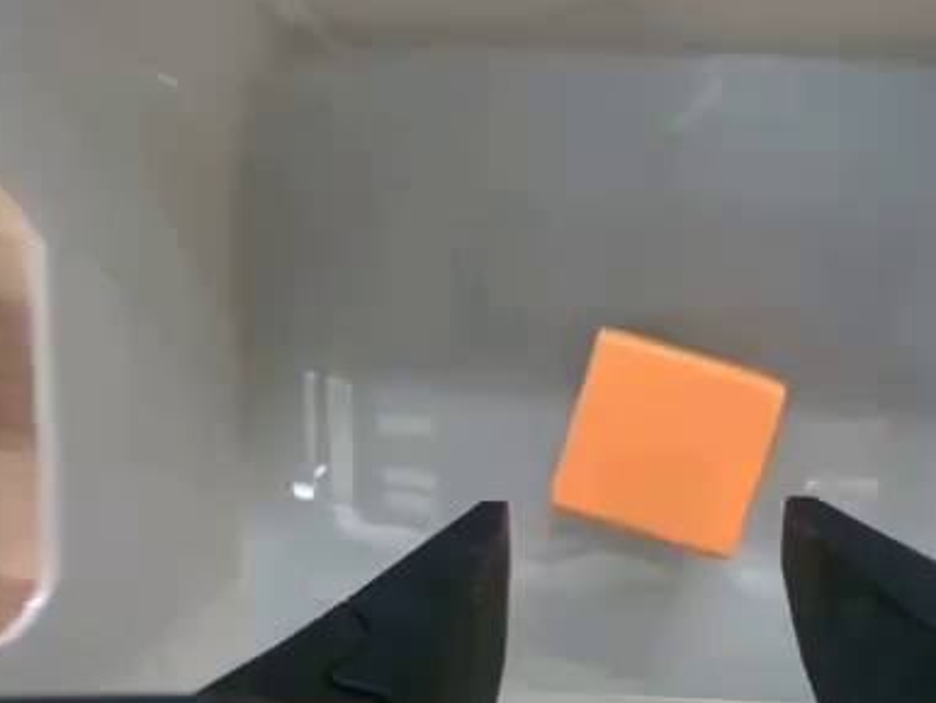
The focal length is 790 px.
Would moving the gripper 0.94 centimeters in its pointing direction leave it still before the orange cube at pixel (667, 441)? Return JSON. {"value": true}
